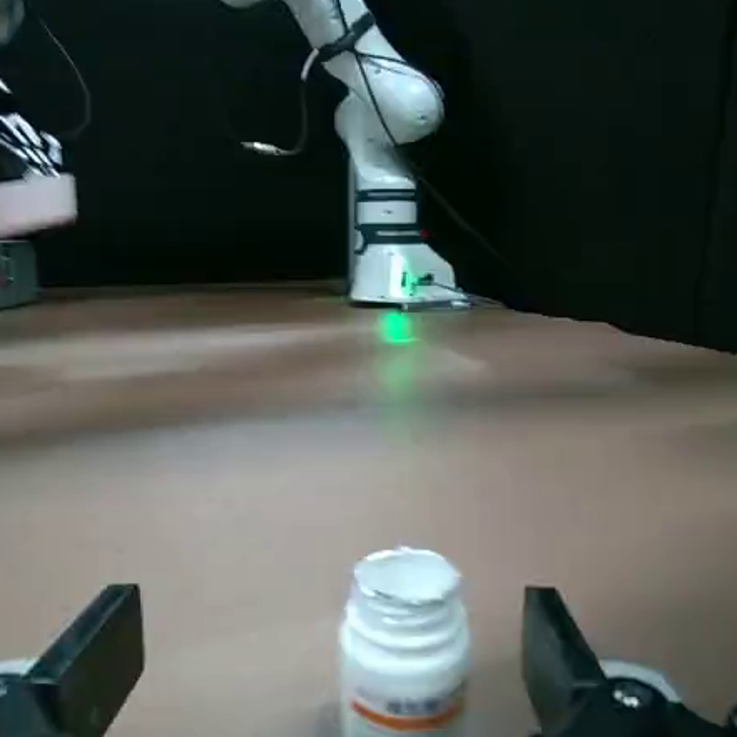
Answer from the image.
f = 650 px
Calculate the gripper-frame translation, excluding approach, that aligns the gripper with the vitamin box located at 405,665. right 17 mm, down 16 mm
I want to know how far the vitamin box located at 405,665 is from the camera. 154 mm
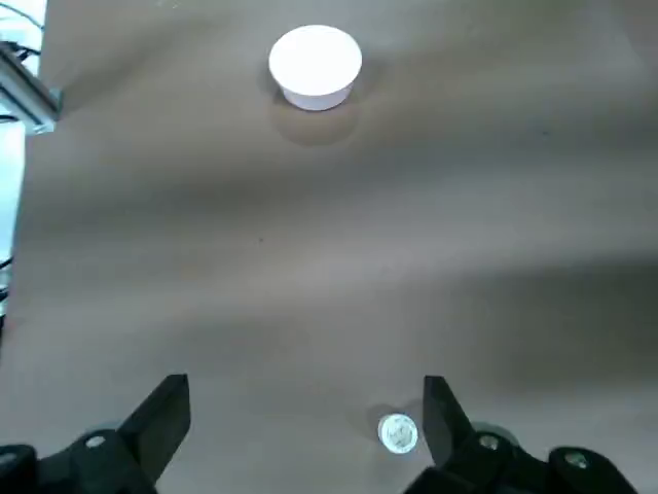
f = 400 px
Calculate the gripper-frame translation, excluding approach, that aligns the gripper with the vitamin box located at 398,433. right 68 mm, down 143 mm
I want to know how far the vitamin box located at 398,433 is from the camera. 369 mm
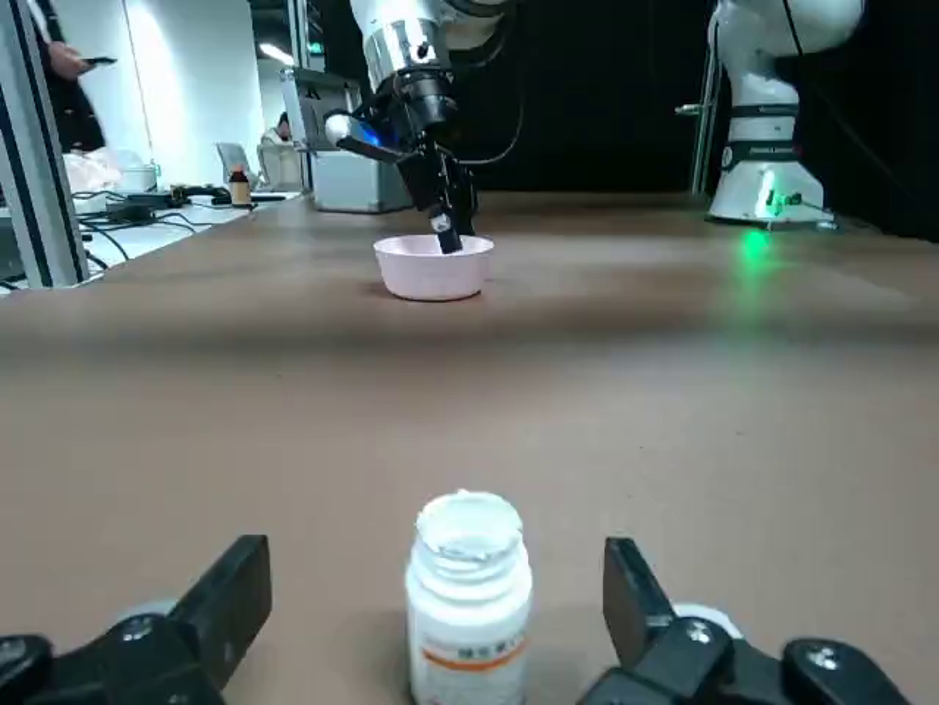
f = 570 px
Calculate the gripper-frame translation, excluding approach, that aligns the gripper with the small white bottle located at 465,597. right 7 mm, down 5 mm
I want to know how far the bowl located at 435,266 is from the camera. 524 mm
